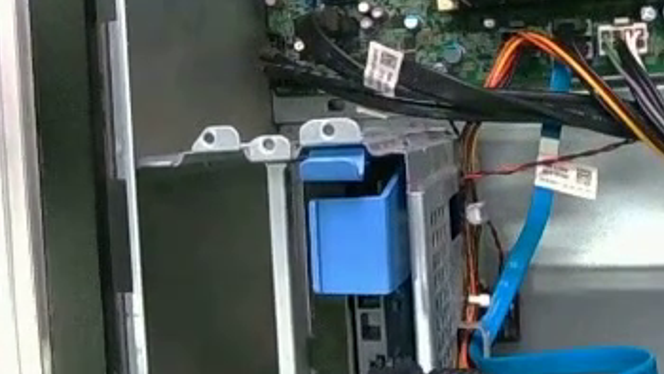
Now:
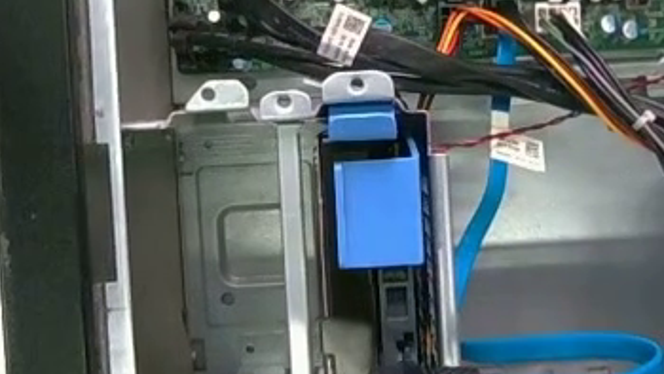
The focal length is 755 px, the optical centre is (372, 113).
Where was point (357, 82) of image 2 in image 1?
[329, 128]
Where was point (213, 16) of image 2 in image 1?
[299, 45]
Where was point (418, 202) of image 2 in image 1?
[387, 236]
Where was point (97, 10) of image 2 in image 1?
[117, 70]
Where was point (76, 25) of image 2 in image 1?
[100, 83]
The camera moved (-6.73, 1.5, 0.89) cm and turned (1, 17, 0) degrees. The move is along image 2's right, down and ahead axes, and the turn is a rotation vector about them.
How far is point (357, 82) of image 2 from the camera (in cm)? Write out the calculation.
In image 1: (329, 128)
Lens distortion: small
Corrected for the turn = (329, 128) rotated by (-1, -17, 0) degrees = (93, 143)
Parallax in x = 93 − 357 = -264 px
Pixels from centre = 93 − 372 = -279 px
Depth = (focal length × move right − pixels from centre × move ahead) ÷ parallax = (755 × (-6.73) − (-279) × 0.89) ÷ (-264) = (-5081.15 − (-248.31)) ÷ (-264) = -4832.84 ÷ (-264) = 18.3 cm
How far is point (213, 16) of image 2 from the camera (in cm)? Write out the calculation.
In image 1: (299, 45)
Lens distortion: small
Corrected for the turn = (299, 45) rotated by (-1, -17, 0) degrees = (59, 54)
Parallax in x = 59 − 213 = -154 px
Pixels from centre = 59 − 372 = -313 px
Depth = (focal length × move right − pixels from centre × move ahead) ÷ parallax = (755 × (-6.73) − (-313) × 0.89) ÷ (-154) = (-5081.15 − (-278.57)) ÷ (-154) = -4802.58 ÷ (-154) = 31.2 cm
